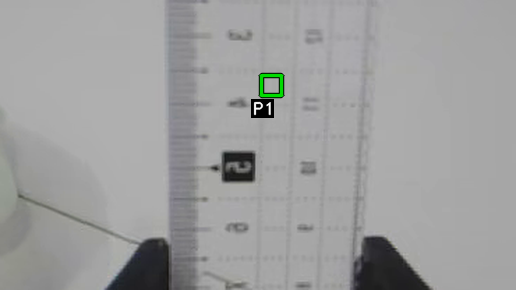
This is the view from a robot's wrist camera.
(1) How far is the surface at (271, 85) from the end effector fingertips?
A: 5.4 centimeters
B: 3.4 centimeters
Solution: B
